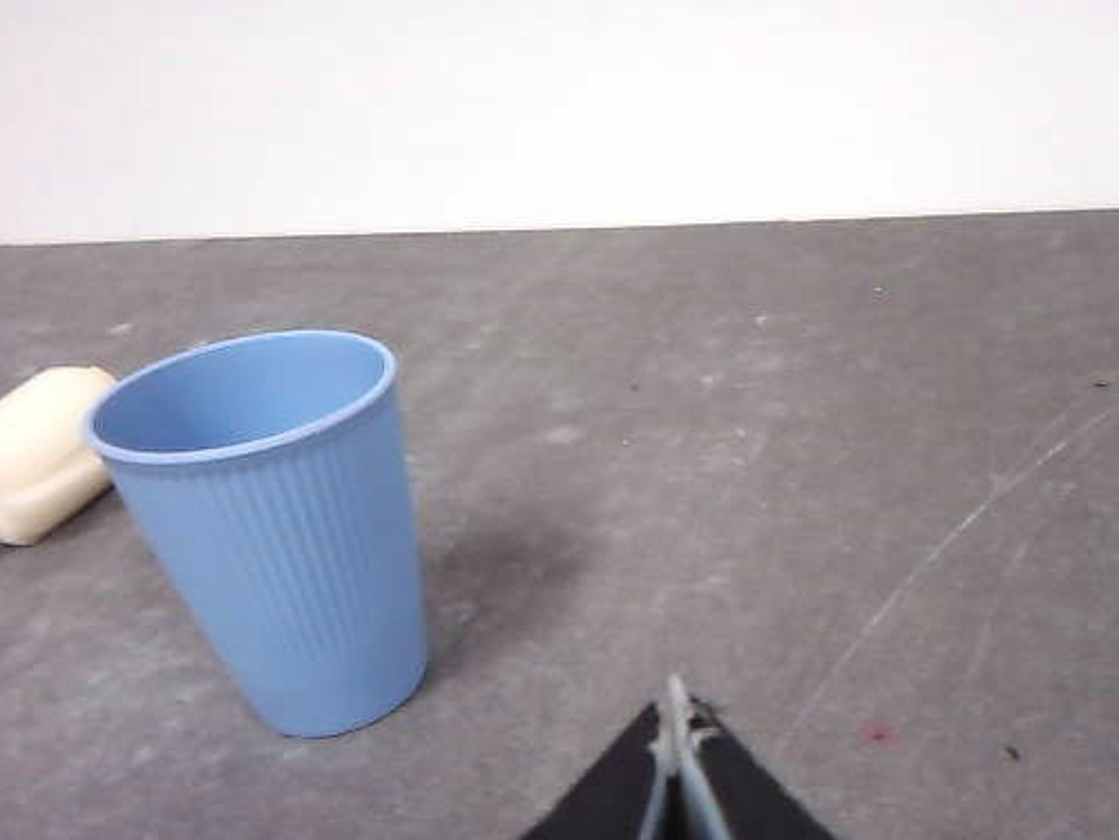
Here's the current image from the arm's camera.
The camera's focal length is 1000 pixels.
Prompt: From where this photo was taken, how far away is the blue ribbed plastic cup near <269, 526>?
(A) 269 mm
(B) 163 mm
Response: A

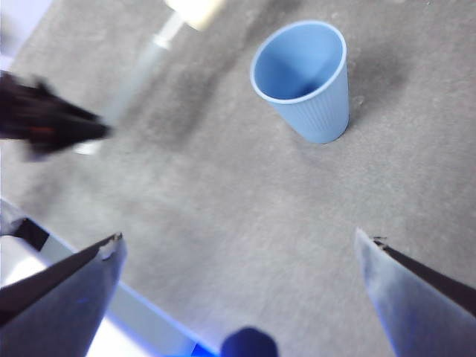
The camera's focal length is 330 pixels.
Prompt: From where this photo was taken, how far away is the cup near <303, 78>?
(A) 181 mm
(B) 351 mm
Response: B

